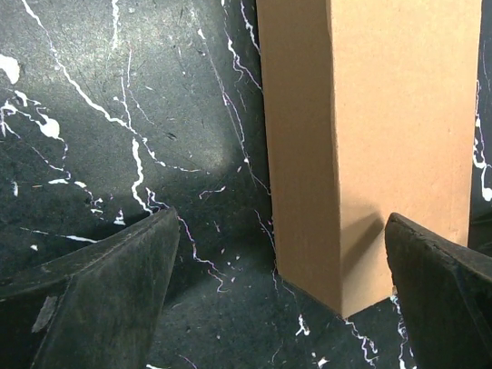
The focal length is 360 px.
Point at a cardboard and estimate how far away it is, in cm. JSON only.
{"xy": [369, 36], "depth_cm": 13.3}
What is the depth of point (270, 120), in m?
0.17
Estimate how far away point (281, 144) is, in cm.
16.3
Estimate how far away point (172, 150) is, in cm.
15.0
